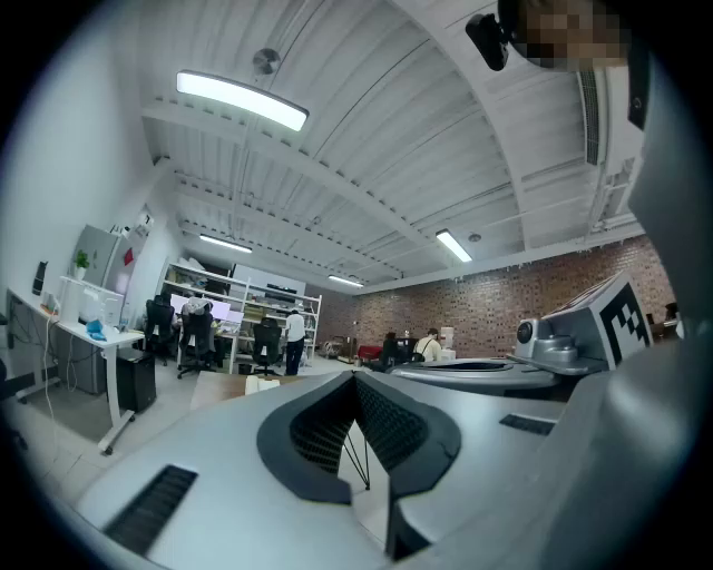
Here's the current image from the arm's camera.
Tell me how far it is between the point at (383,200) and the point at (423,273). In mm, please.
2845 mm
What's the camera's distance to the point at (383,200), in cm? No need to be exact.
225 cm
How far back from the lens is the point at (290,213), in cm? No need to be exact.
266 cm
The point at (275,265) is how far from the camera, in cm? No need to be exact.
443 cm
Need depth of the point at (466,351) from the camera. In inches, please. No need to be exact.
111 in
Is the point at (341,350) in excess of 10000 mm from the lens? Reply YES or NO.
NO
